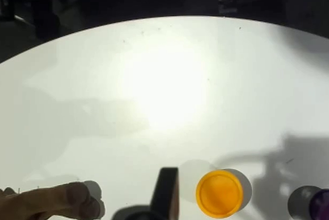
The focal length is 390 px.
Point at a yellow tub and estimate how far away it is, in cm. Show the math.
Pixel: (220, 194)
Edge pixels: (195, 194), (243, 194)
Size in the image = 243 − 195 = 48 px
Physical size ≈ 4.9 cm
Distance = focal length × physical size / size in the image = 390 × 4.9 / 48 = 39.8 cm
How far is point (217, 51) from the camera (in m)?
0.452
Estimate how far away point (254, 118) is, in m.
0.458
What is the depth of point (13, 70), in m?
0.464
